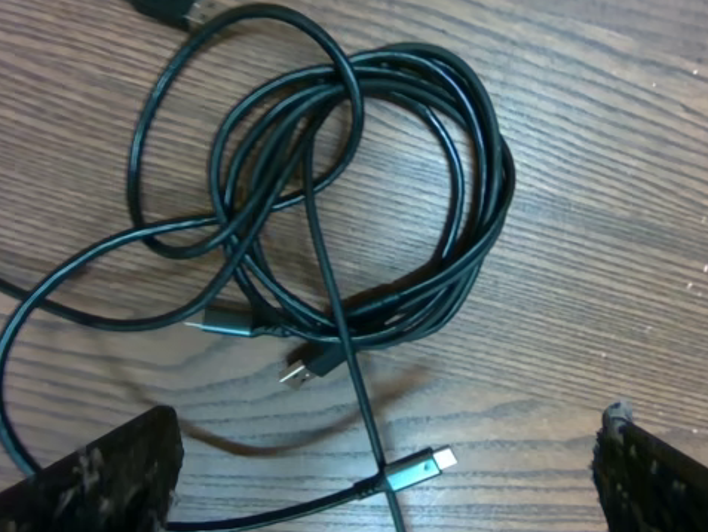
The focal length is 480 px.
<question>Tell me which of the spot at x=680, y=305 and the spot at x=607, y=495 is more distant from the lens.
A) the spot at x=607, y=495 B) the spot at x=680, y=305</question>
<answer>B</answer>
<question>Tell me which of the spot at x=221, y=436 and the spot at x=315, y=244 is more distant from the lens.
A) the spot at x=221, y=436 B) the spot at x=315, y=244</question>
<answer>A</answer>
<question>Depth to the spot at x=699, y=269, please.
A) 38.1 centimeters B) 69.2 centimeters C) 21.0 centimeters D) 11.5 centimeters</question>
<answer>C</answer>
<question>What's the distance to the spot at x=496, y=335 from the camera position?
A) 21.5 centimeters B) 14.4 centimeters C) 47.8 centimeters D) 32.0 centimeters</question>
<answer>A</answer>
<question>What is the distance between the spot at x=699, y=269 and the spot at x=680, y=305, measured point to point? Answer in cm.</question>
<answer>1.9 centimeters</answer>
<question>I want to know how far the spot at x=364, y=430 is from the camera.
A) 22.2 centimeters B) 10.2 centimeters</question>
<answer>A</answer>
